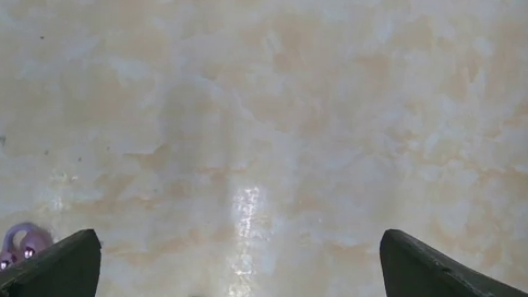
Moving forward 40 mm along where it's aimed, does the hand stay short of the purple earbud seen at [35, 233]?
yep
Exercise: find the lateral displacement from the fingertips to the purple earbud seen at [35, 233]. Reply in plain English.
The lateral shift required before the jaws line up with the purple earbud seen at [35, 233] is 125 mm left.
